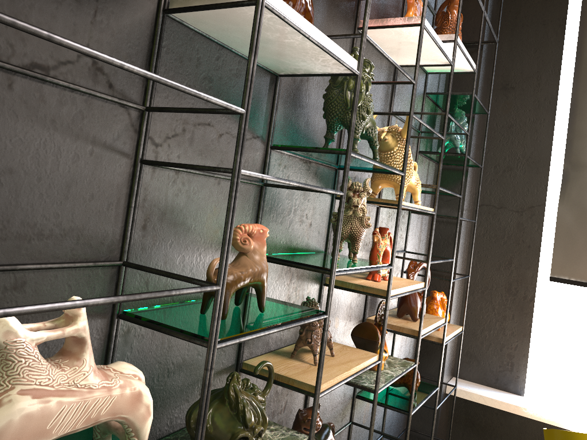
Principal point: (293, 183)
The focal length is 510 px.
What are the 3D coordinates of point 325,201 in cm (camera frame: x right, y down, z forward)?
(12, 7, 191)

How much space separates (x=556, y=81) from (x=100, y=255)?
3165 millimetres

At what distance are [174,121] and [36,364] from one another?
2.01 ft

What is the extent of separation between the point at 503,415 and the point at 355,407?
1426 mm

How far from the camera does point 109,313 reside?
108 centimetres

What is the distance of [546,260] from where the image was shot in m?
3.44

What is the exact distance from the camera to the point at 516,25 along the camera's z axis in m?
3.43

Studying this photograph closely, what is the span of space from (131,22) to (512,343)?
3.10 meters

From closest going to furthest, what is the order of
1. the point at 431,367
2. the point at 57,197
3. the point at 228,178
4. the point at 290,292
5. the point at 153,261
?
the point at 57,197 → the point at 153,261 → the point at 228,178 → the point at 290,292 → the point at 431,367

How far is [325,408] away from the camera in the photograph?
6.87ft

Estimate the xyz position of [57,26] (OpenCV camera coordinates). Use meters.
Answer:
(-0.42, -0.28, 0.91)

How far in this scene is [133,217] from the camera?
1.10m

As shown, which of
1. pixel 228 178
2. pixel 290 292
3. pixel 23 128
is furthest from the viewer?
pixel 290 292

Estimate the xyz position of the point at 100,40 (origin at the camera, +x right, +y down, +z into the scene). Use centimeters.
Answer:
(-38, -28, 99)

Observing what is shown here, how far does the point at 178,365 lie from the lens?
1283 mm

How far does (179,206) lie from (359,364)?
32.9 inches

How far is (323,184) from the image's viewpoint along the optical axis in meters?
1.88

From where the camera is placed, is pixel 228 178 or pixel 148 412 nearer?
pixel 148 412

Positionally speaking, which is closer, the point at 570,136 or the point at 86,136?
the point at 86,136

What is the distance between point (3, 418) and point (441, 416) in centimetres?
306

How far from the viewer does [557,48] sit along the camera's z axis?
3.29 m

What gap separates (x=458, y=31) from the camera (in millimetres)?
2458
